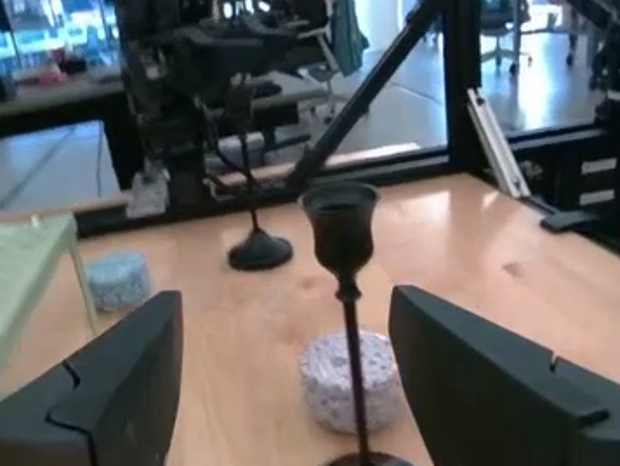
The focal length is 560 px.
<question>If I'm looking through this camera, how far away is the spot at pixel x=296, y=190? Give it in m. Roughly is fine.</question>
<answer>I'd say 0.72 m.</answer>
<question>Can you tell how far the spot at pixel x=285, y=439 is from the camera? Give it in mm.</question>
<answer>346 mm, roughly.</answer>
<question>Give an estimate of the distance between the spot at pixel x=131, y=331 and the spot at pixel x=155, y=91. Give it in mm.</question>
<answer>~444 mm</answer>
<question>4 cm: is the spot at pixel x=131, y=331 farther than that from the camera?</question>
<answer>Yes.</answer>
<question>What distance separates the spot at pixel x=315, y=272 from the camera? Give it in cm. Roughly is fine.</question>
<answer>I'd say 54 cm.</answer>
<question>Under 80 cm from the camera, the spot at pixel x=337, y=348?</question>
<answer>Yes.</answer>
